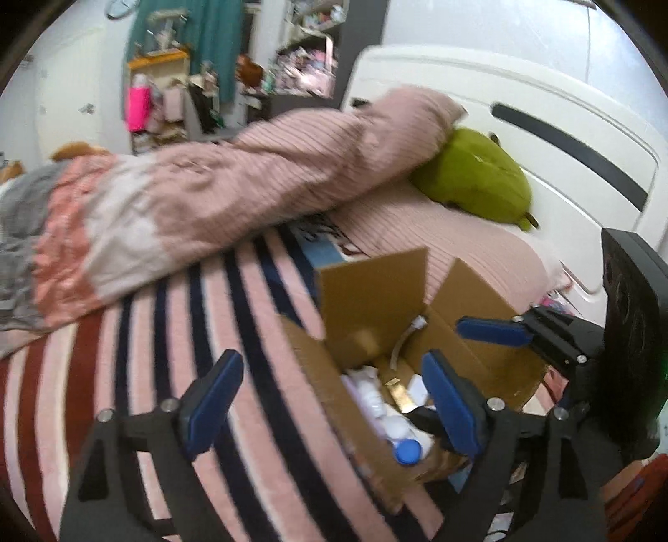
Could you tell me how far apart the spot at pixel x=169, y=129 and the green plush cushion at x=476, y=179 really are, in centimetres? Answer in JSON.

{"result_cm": 251.4}

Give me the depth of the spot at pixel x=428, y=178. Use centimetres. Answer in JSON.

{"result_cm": 56.7}

